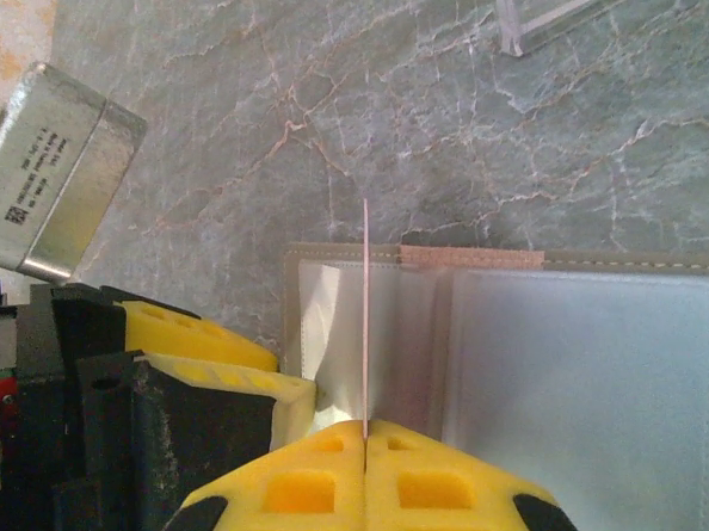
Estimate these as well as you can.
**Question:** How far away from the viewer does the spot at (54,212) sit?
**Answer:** I'd estimate 10 cm.

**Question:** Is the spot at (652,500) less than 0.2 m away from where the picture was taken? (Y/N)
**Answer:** Y.

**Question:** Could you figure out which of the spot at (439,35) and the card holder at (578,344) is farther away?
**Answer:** The spot at (439,35) sits farther back.

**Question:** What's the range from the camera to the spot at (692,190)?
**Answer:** 10 cm, roughly.

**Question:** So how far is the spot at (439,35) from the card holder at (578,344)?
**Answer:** Best guess: 10 cm.

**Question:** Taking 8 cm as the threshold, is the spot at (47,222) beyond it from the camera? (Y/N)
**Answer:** Y.

